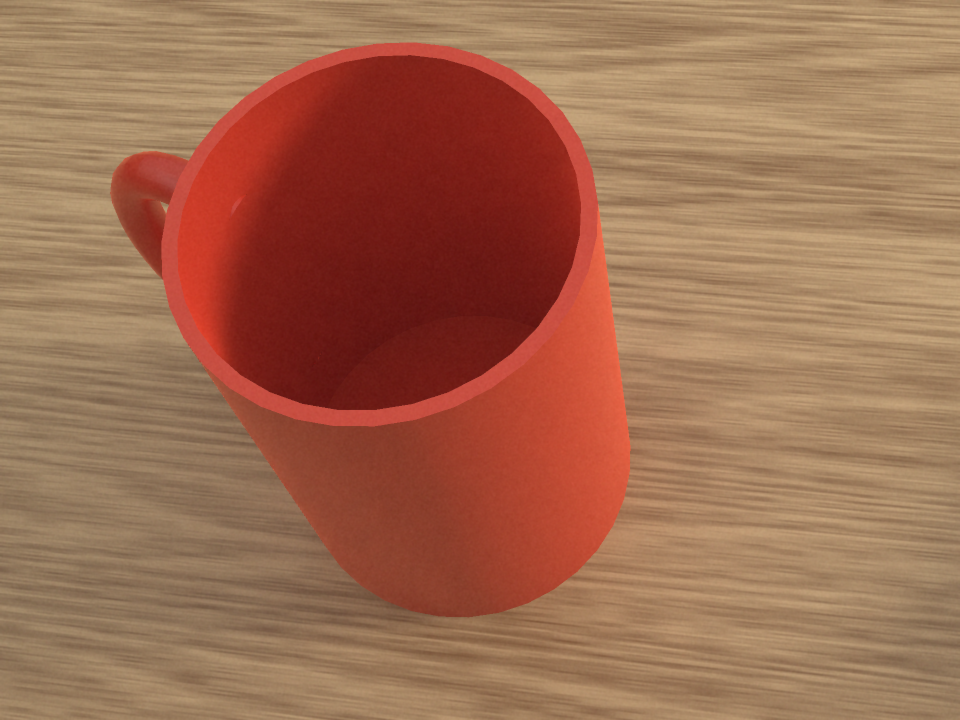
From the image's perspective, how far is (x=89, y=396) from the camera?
0.404m

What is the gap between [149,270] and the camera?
41.8cm

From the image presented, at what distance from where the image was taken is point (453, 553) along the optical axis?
325mm

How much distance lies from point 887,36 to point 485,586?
0.617 feet

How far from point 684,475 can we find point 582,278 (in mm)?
113

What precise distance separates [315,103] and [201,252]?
3.7 centimetres

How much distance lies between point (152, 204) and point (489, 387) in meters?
0.106

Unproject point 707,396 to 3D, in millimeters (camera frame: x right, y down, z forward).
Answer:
(55, 9, 380)

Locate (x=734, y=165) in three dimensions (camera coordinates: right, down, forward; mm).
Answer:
(66, -50, 407)

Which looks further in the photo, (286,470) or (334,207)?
(334,207)

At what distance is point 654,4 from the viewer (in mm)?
433

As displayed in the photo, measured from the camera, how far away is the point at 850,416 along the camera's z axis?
0.373 m

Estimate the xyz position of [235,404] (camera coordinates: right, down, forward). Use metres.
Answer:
(-0.044, 0.008, 0.283)

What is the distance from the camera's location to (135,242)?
348 mm

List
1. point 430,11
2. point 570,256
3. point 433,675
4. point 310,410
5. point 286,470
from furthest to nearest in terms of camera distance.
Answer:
point 430,11 → point 433,675 → point 570,256 → point 286,470 → point 310,410

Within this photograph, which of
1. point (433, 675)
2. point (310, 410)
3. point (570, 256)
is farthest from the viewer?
point (433, 675)

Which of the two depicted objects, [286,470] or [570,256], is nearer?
[286,470]

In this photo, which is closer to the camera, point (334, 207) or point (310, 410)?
point (310, 410)

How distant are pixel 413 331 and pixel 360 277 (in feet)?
0.110

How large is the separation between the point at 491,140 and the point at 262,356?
0.070 metres

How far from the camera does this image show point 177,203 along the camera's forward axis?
0.290 m

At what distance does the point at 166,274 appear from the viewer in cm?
28.4

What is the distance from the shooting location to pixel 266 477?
1.269ft
